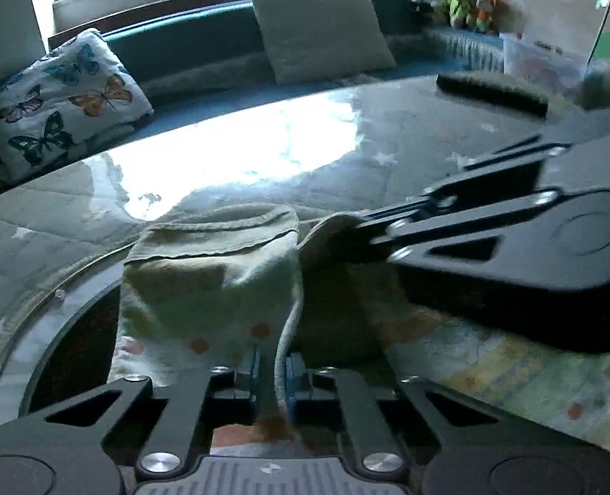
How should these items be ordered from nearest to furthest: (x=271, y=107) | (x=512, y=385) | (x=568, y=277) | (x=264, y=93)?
1. (x=568, y=277)
2. (x=512, y=385)
3. (x=271, y=107)
4. (x=264, y=93)

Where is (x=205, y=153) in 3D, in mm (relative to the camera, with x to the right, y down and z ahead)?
(-95, -91, 351)

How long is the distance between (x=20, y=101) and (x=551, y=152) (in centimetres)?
159.4

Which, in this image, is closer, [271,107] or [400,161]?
[400,161]

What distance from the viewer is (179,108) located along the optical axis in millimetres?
1429

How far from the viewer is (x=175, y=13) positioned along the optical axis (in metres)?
1.612

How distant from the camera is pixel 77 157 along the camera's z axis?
1.165m

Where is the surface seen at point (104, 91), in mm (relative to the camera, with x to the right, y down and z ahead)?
(-749, -606, 1213)

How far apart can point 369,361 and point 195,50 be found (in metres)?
1.693

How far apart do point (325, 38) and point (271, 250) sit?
1.687 meters

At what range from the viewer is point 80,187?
32.8 centimetres

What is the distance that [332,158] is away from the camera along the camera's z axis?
32.7cm

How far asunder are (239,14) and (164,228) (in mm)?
1649

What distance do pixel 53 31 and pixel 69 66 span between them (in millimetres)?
773

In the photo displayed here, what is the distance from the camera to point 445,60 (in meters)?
1.732

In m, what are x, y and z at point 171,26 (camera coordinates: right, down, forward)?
(-0.560, -0.977, 1.383)

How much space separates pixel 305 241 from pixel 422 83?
0.430 meters

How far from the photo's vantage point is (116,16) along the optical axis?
157.1cm

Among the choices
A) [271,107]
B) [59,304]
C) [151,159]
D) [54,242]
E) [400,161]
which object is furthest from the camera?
[271,107]

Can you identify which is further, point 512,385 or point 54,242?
point 54,242

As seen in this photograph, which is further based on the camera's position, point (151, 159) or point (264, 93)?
point (264, 93)

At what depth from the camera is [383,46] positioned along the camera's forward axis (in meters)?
1.648

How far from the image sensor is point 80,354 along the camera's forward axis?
18.4 cm
